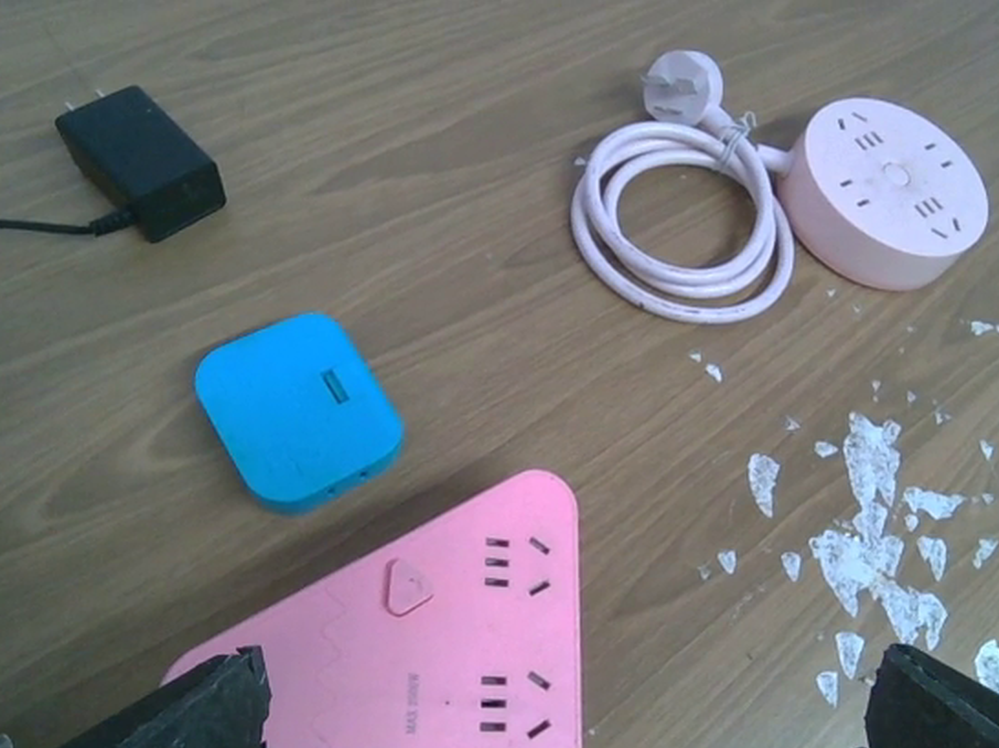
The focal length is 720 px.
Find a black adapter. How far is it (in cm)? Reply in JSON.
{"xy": [128, 147], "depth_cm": 26.5}
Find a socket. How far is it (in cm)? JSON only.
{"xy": [880, 192], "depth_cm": 34.1}
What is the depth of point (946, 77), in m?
0.443
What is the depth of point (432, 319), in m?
0.294
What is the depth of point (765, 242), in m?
0.333
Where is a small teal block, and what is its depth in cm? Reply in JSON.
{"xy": [299, 412], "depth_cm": 24.9}
